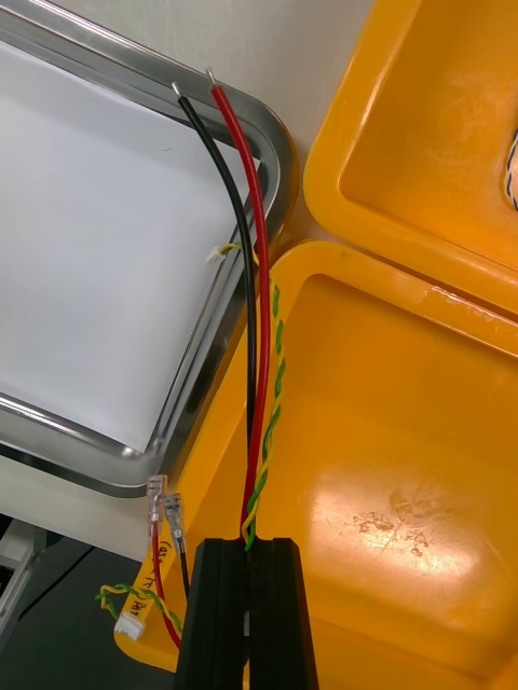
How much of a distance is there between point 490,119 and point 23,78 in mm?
251

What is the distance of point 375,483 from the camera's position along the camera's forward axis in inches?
12.06

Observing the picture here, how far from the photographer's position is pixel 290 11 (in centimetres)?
21.3

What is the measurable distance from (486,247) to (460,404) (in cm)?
10.3

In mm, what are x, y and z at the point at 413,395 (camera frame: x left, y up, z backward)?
(-108, -33, -280)

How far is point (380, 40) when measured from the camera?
0.160 metres

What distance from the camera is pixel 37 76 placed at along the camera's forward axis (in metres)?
0.227

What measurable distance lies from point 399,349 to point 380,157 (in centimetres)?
11.5

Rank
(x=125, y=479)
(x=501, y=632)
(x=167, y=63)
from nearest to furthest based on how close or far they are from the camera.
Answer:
(x=167, y=63) < (x=125, y=479) < (x=501, y=632)

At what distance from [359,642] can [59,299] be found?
36.2 cm

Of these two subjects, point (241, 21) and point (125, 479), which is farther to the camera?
point (125, 479)

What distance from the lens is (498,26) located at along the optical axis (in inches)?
8.20

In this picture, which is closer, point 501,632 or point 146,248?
point 146,248

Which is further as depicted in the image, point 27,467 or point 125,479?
point 27,467

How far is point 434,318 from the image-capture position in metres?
0.196

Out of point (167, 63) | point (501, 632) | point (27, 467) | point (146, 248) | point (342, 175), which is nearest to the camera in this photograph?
point (342, 175)

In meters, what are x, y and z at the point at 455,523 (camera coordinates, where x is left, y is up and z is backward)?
(-0.153, -0.133, -0.314)

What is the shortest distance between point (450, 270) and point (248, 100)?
0.400ft

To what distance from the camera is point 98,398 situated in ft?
0.974

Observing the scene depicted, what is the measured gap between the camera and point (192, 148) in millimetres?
235

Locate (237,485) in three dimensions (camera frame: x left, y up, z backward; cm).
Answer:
(0.9, -10.4, -31.5)

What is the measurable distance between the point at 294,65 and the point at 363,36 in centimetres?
7.1

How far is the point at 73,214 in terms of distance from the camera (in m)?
0.252
